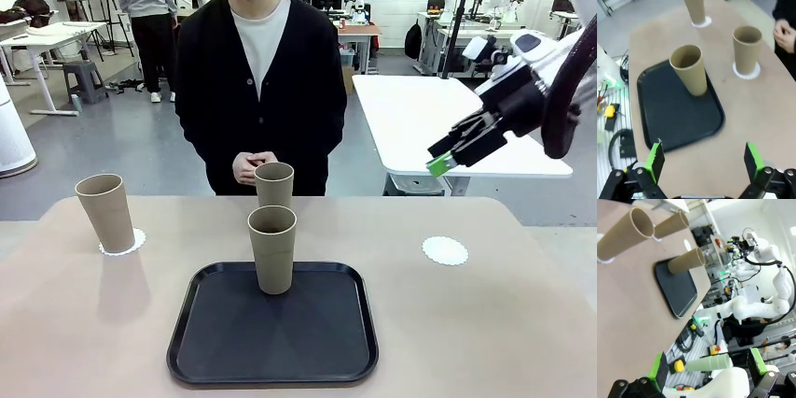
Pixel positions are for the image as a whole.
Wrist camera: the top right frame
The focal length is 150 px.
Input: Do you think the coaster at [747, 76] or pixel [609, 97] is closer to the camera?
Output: the coaster at [747, 76]
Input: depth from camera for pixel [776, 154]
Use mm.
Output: 366 millimeters
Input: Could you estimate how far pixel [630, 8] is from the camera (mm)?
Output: 2830 millimeters
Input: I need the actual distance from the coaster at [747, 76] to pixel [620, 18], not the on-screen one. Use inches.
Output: 133.8 inches
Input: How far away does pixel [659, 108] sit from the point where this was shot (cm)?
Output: 50.5 centimeters
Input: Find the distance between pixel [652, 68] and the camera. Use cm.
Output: 58.5 centimeters
